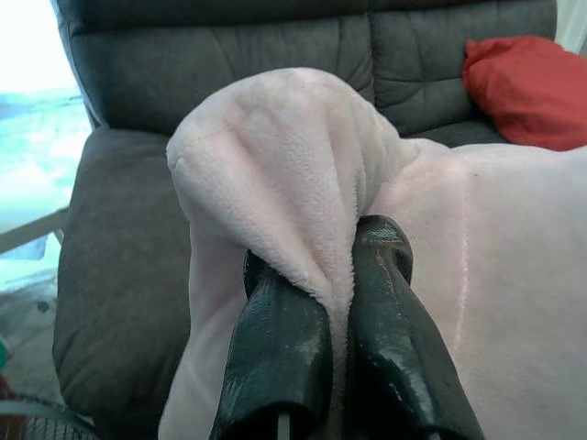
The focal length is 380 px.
Question: Which of these two is further from the camera: the spot at pixel 104,403, the spot at pixel 517,56?
Answer: The spot at pixel 517,56 is deeper.

Question: Tell me the distance from the camera to the spot at pixel 152,383. Give it in cm.
Answer: The depth is 34.2 cm.

Question: The spot at pixel 78,254 — depth? Give it in cm.
Answer: It's 43.6 cm away.

